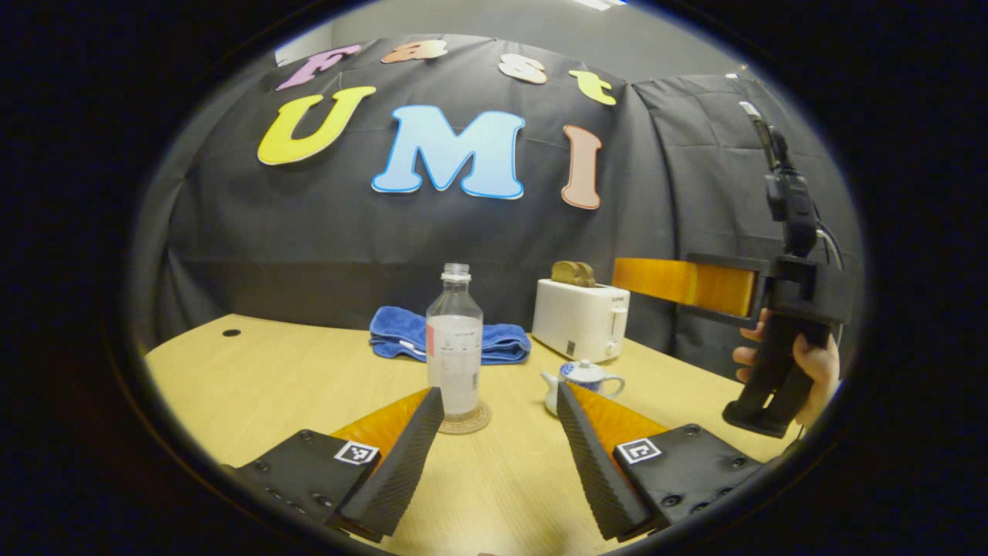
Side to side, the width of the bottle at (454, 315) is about 0.058 meters.
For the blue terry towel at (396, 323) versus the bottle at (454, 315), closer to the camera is the bottle.
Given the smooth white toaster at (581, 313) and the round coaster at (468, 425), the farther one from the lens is the smooth white toaster.
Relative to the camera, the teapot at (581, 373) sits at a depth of 0.287 meters.
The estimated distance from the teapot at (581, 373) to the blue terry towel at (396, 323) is 0.405 meters.
